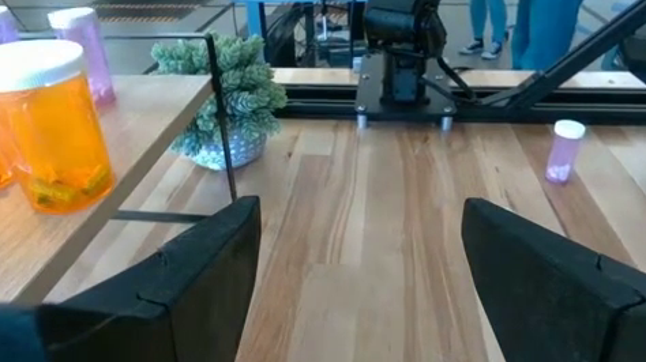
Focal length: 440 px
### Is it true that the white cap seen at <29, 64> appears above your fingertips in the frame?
yes

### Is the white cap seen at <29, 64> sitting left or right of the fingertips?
left

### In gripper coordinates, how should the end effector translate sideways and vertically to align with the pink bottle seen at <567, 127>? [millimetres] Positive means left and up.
(-221, -77)

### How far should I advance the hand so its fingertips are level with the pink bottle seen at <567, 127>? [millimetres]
313

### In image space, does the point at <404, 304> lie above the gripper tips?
no

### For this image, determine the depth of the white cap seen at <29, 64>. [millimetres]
176

